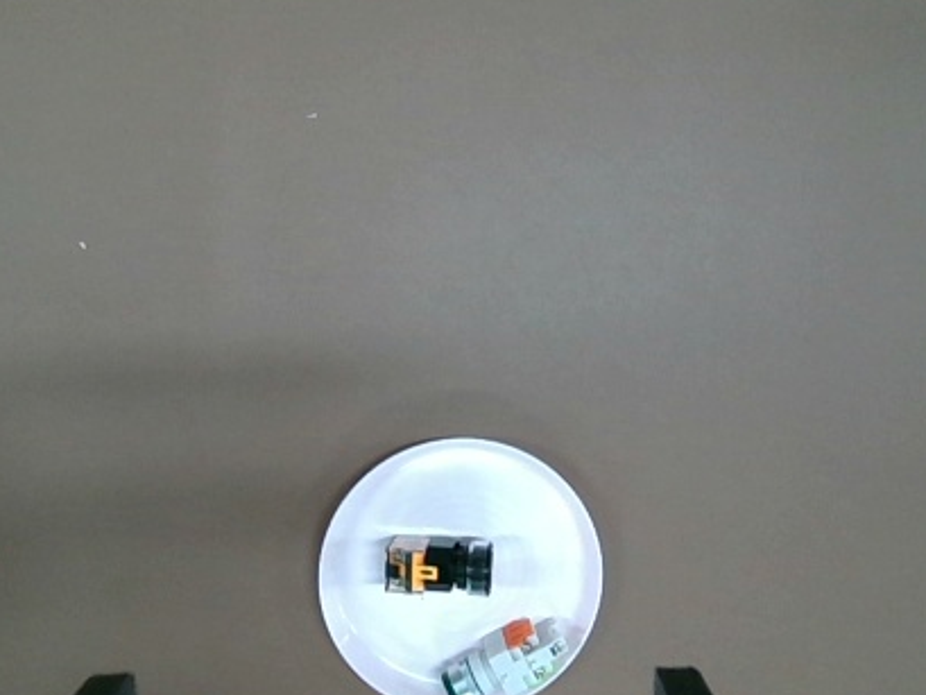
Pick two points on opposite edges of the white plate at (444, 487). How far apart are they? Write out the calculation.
True size: about 18.4 cm
Opposite edges: (320, 577), (601, 577)
Size in pixels = 601 - 320 = 281 px
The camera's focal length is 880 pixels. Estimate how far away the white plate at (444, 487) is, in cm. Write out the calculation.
Depth = focal length * true size / size in pixels = 880 * 18.4 / 281 = 57.6 cm
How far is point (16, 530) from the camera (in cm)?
56.9
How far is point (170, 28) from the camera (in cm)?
55.0
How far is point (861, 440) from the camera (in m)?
0.592
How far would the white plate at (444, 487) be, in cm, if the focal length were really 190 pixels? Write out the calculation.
Depth = focal length * true size / size in pixels = 190 * 18.4 / 281 = 12.4 cm
